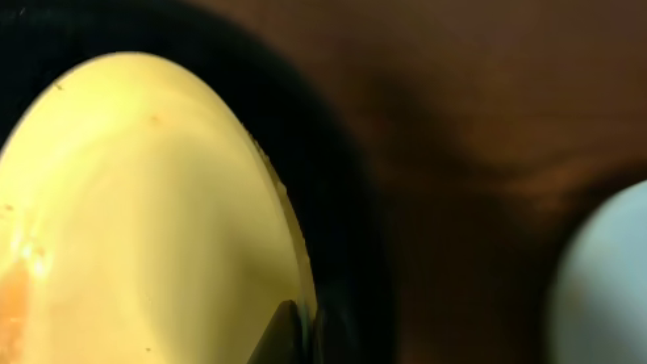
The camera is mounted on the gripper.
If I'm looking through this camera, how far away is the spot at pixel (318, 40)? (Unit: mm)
251 millimeters.
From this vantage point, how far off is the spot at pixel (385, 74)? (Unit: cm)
25.0 centimeters.
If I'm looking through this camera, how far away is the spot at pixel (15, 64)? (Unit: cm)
21.9 centimeters.
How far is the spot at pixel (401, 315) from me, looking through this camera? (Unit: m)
0.215 meters.
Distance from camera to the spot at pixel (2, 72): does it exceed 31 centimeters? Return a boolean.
False
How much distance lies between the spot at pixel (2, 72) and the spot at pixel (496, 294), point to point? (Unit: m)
0.286 meters.
